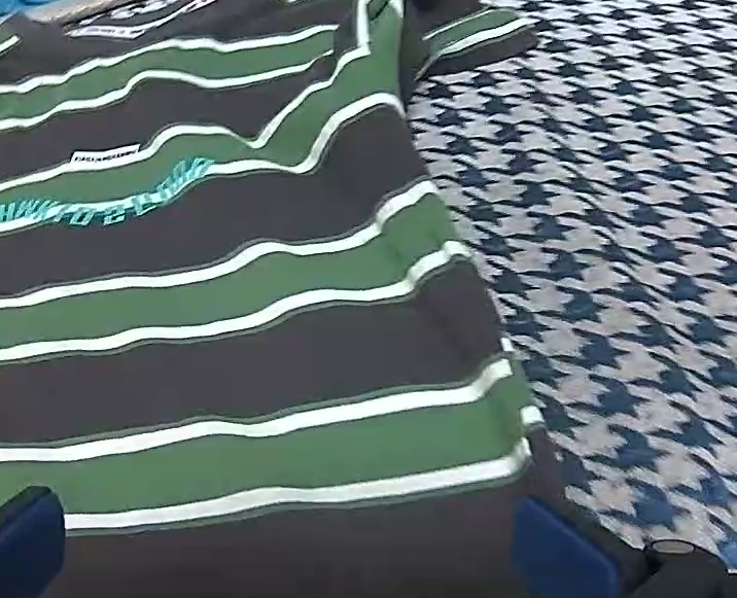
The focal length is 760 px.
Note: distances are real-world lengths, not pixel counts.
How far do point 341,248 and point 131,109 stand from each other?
6.58 inches

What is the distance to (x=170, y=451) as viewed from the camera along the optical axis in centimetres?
27.2

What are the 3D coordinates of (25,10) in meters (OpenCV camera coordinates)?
(-0.256, -0.223, 0.514)

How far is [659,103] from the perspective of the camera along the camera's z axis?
376 millimetres

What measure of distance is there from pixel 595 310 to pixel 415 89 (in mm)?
171

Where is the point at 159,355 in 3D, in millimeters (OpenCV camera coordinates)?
(-85, 23, 304)

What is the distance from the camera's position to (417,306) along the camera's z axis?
0.30 m

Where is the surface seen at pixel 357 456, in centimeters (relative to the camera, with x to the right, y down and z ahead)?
(-0.3, 5.4, 26.1)

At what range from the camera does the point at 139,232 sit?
0.35 m

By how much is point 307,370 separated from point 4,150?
0.25 m

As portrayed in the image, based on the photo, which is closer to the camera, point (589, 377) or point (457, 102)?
point (589, 377)

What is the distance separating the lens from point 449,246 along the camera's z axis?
0.29 meters

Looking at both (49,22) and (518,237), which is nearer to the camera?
(518,237)

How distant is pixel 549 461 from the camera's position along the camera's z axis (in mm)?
242

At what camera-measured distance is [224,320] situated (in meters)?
0.31

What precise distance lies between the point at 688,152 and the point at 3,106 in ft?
1.29

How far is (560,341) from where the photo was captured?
11.42 inches

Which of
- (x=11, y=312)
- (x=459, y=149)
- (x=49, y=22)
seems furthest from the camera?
(x=49, y=22)

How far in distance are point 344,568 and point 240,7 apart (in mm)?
350

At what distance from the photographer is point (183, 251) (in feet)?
1.12

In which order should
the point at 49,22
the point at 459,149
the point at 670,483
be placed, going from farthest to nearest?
the point at 49,22
the point at 459,149
the point at 670,483

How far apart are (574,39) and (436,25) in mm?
81
